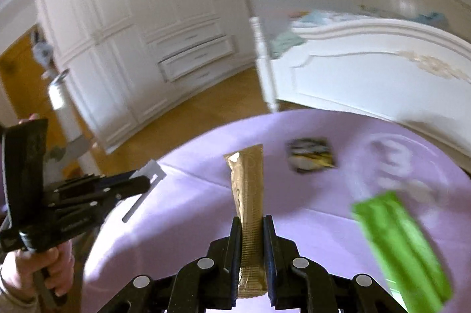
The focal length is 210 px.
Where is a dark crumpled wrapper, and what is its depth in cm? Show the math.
Position in the image: (310, 155)
Edges: (287, 159), (331, 150)
Size in pixels = sqrt((331 - 287)^2 + (159 - 150)^2) = 45 px
Physical size ≈ 6.3 cm
Depth = focal length * physical size / size in pixels = 210 * 6.3 / 45 = 29.4 cm
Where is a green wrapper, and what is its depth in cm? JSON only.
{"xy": [404, 253], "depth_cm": 14.9}
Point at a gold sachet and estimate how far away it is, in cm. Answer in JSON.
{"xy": [247, 186], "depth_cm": 11.8}
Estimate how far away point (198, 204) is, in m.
0.25
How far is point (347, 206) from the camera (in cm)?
20.8
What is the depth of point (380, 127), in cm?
27.1
